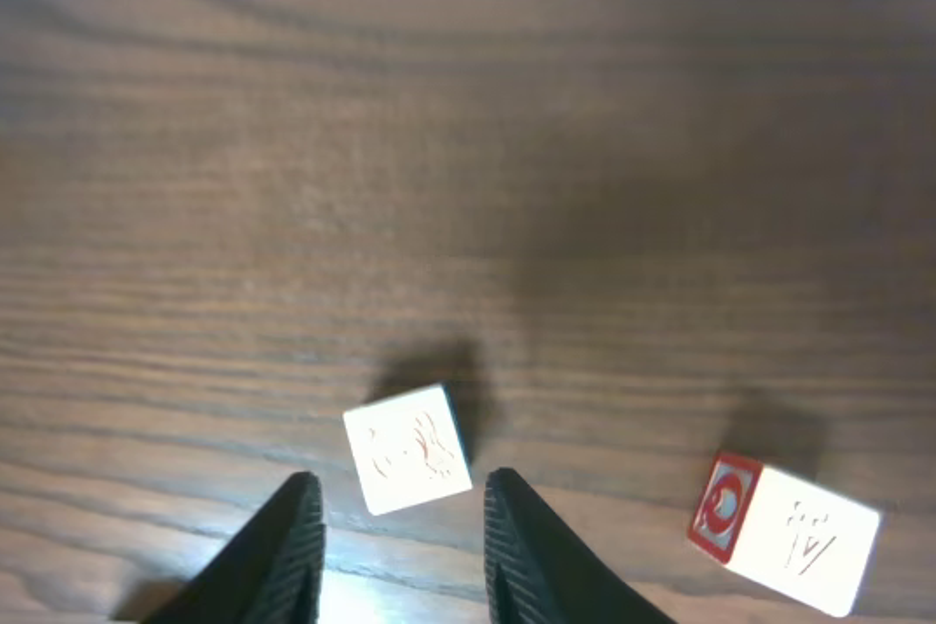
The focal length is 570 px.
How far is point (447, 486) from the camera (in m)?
0.161
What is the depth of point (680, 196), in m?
0.193
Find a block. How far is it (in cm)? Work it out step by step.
Location: (788, 533)
Edge pixels: (763, 582), (806, 480)
Apparent size = √((806 − 763)² + (582 − 480)²) = 111 px
Actual size ≈ 2.9 cm
Distance from the camera = focal length × actual size ÷ apparent size = 570 × 2.9 ÷ 111 = 14.9 cm
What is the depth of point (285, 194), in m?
0.210
